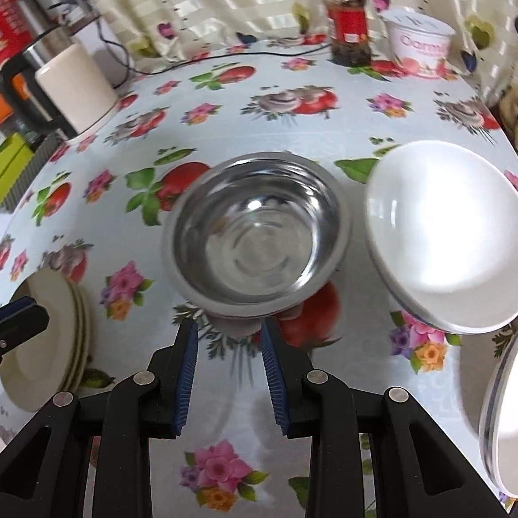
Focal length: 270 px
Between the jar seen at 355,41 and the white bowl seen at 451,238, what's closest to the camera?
The white bowl.
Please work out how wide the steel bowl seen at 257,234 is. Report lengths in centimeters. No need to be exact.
~13 centimeters.
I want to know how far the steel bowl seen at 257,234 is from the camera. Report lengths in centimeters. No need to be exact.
~21 centimeters.
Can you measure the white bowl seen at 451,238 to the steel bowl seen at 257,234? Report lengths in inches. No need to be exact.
~6 inches.
